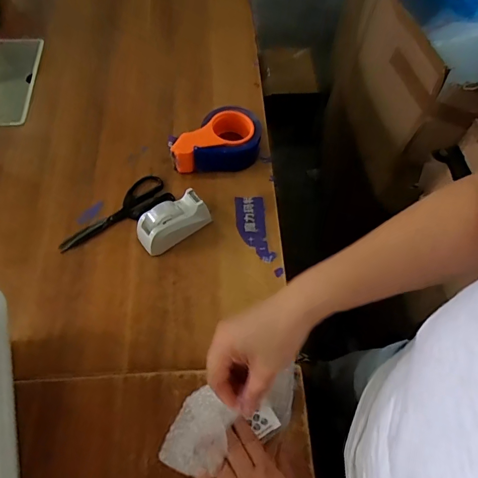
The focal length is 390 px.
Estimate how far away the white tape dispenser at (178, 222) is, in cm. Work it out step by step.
Edges: (139, 242), (202, 200)
Physical size ≈ 12.0 cm
Apparent size = √((202 − 139)² + (242 − 200)²) = 76 px
Depth = focal length × physical size / apparent size = 390 × 12.0 / 76 = 61.6 cm
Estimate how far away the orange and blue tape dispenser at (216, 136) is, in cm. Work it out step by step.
Edges: (169, 140), (260, 140)
Physical size ≈ 16.5 cm
Apparent size = 260 − 169 = 91 px
Depth = focal length × physical size / apparent size = 390 × 16.5 / 91 = 70.7 cm
